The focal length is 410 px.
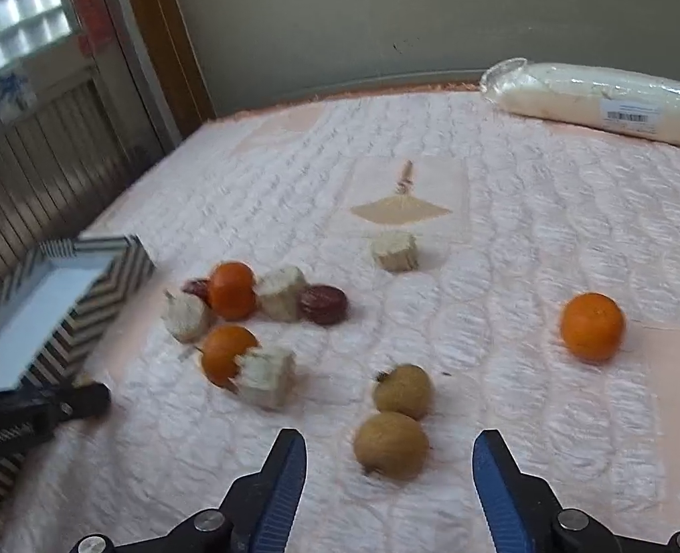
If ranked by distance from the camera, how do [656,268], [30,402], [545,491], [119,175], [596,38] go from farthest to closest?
[119,175] > [596,38] > [656,268] > [30,402] > [545,491]

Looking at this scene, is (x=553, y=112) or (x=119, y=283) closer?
(x=119, y=283)

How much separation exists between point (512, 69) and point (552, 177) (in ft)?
0.53

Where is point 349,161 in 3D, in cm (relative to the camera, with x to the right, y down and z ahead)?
(0.8, -11.3, 39.4)

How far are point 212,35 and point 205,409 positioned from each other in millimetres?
803

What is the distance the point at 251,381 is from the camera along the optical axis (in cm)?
18.2

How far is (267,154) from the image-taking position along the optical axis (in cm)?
46.5

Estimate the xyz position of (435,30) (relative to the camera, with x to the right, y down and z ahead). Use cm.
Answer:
(15.0, -43.2, 61.0)

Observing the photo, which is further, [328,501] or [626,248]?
[626,248]

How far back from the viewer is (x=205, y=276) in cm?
29.6

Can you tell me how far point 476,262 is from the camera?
0.24 meters

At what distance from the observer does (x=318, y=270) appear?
0.878 feet

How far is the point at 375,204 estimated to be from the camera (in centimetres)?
31.6

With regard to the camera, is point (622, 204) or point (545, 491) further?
point (622, 204)

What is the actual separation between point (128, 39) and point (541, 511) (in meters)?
0.90

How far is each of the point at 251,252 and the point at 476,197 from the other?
0.17 meters

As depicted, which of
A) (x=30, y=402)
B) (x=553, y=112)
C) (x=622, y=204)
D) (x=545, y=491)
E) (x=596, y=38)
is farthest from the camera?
(x=596, y=38)

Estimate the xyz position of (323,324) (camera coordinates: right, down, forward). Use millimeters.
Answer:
(-9, 26, 226)

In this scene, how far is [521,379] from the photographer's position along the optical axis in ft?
0.55

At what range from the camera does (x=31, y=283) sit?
391 millimetres

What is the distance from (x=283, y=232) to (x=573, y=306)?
21.4cm

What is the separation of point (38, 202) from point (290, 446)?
655 millimetres

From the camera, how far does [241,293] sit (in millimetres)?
236
